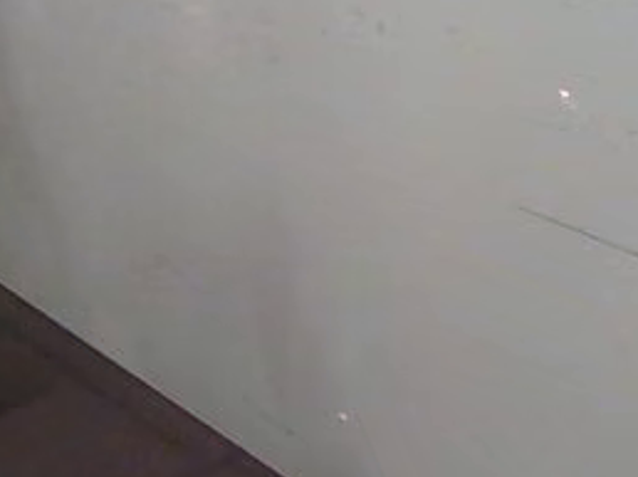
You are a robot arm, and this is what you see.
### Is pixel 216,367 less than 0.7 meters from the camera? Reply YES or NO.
NO.

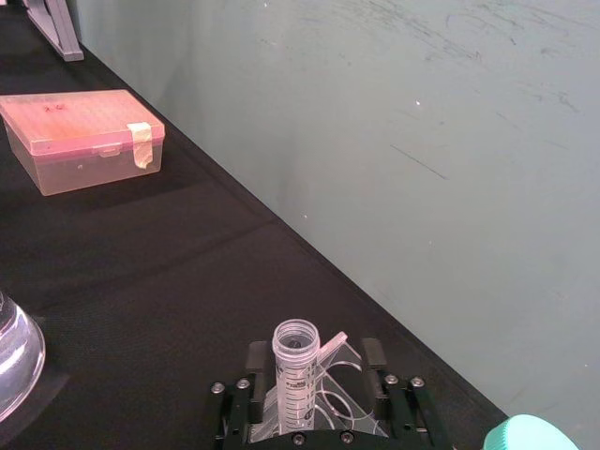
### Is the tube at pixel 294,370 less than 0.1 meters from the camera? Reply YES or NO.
NO.

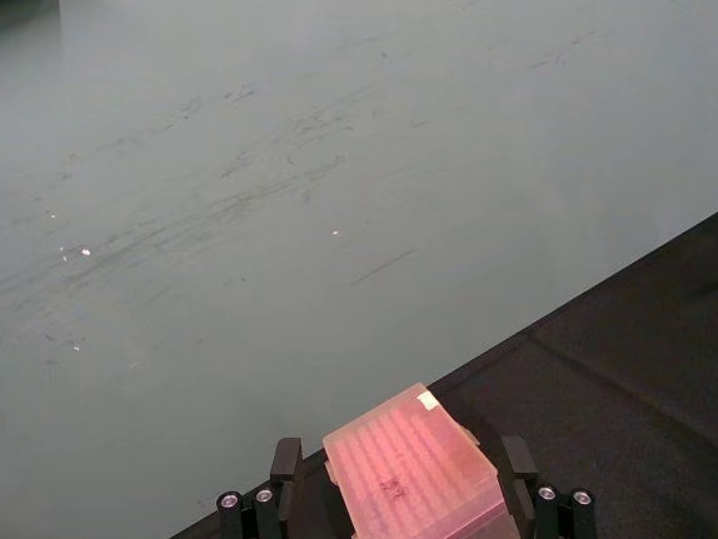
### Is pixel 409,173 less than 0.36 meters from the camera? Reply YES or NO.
NO.

